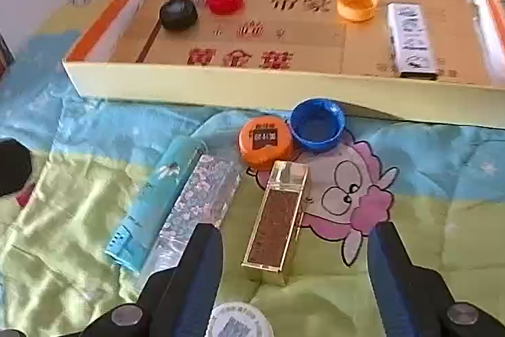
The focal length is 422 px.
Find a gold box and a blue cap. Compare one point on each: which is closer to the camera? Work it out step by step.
Gold box: at (277, 224), depth ≈ 19.0 cm
Blue cap: at (317, 123), depth ≈ 24.4 cm
Depths: 19.0 < 24.4
Closer: gold box
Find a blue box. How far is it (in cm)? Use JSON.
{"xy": [148, 205], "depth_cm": 20.8}
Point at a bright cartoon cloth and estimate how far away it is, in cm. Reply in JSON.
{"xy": [474, 229], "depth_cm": 19.8}
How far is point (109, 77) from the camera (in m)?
0.257
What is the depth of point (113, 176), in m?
0.233
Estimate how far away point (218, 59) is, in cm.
29.3
